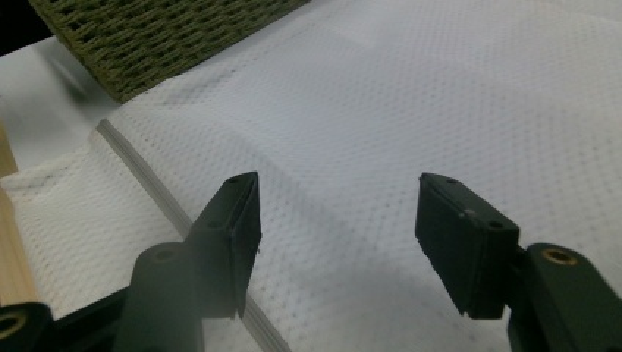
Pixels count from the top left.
### I want to know how far pixel (305, 68) is from the camera.
[1] 619 millimetres
[2] 132 millimetres
[3] 1342 millimetres
[4] 285 millimetres
4

### Quick one: depth of pixel (345, 191)?
[1] 189 millimetres
[2] 366 millimetres
[3] 97 millimetres
1

### Depth estimate for pixel (590, 163), please.
[1] 105 millimetres
[2] 175 millimetres
2

